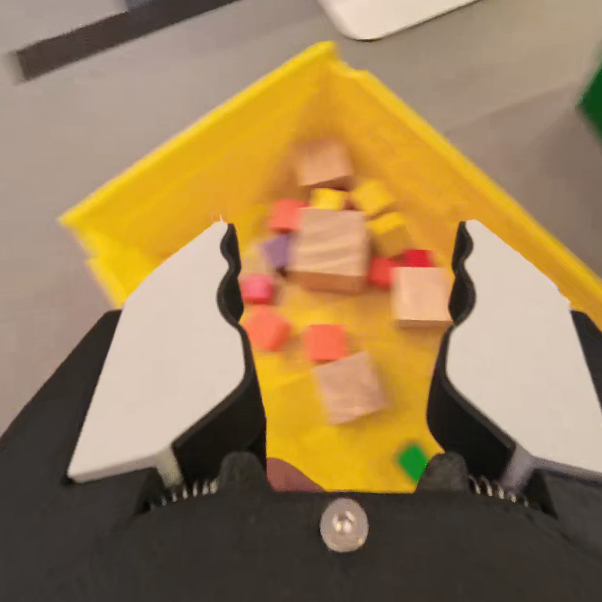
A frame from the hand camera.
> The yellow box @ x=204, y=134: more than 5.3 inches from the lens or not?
Yes.
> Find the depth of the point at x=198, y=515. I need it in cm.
Around 5.6 centimetres.
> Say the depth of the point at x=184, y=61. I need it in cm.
Around 39.9 centimetres.
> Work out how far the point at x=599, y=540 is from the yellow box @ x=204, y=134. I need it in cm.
Around 27.5 centimetres.
